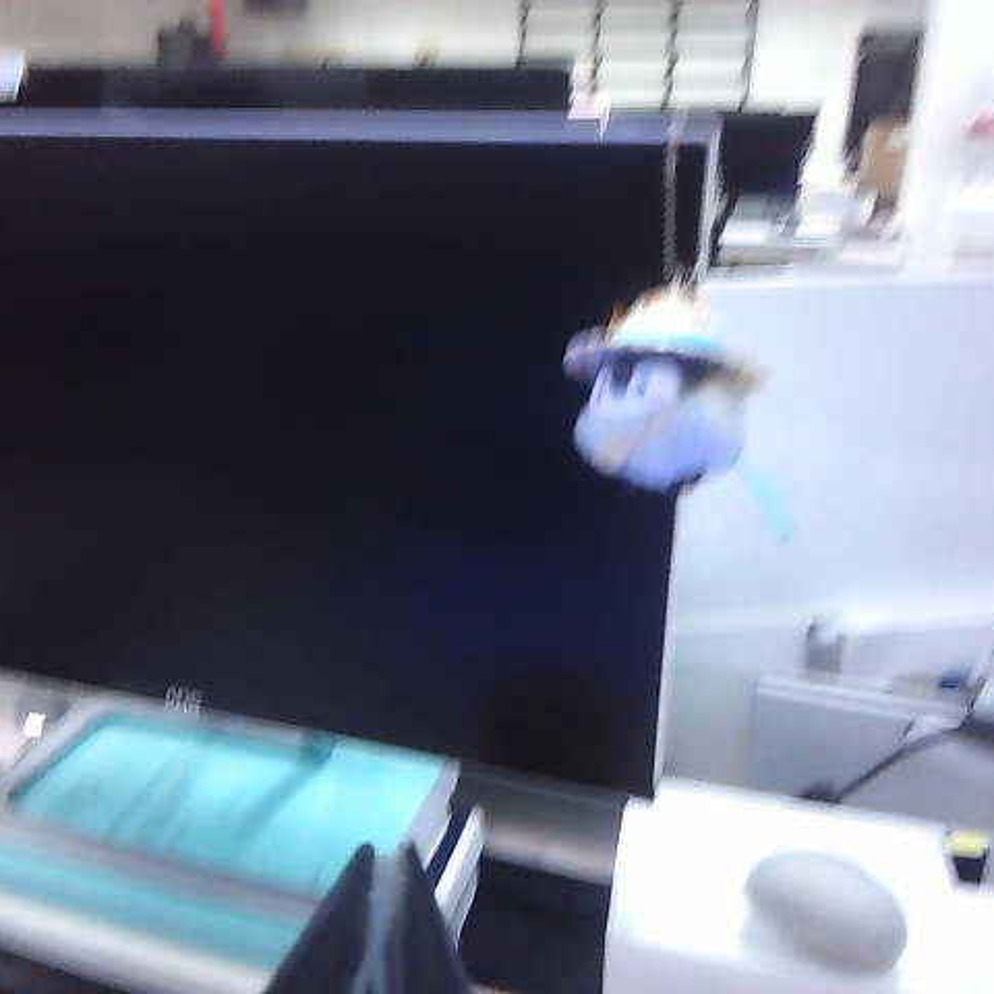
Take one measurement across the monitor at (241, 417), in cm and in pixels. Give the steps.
True size ≈ 30.9 cm
Edges: (240, 713), (244, 114)
Size in pixels = √((244 − 240)² + (713 − 114)²) = 599 px
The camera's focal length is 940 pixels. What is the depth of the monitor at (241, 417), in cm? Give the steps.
Depth = focal length × true size / size in pixels = 940 × 30.9 / 599 = 48.5 cm
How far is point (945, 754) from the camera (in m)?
0.575
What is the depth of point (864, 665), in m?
0.639
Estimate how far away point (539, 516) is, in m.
0.423
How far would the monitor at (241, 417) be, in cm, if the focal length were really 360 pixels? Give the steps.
Depth = focal length × true size / size in pixels = 360 × 30.9 / 599 = 18.6 cm
